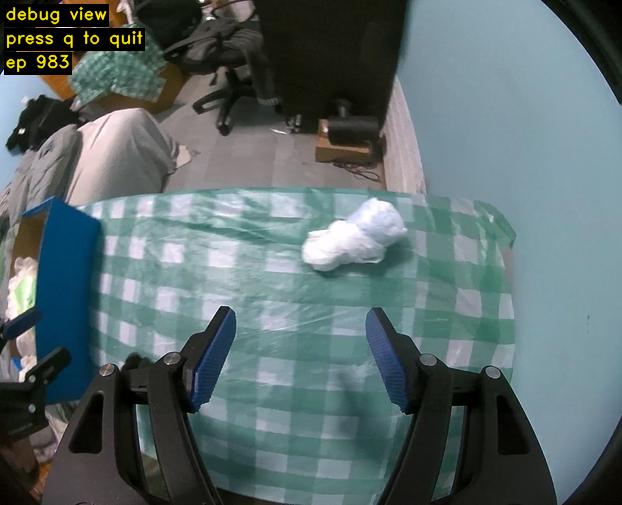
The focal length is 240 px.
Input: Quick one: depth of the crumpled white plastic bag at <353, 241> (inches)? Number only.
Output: 7.8
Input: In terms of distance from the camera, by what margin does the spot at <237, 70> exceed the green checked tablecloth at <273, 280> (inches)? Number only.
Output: 34.9
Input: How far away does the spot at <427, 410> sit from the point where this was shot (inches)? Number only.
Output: 2.0
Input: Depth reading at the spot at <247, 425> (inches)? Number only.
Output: 8.0
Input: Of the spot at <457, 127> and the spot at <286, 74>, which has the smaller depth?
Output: spot at <457, 127>
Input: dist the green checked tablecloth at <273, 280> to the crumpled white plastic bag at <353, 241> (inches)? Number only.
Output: 3.6
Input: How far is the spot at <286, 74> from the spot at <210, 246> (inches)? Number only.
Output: 32.1
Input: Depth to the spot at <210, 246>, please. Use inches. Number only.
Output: 10.1
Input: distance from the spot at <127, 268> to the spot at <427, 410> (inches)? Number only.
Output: 13.8
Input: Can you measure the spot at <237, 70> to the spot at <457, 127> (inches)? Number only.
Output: 54.0
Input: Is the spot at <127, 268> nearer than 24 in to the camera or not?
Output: Yep.
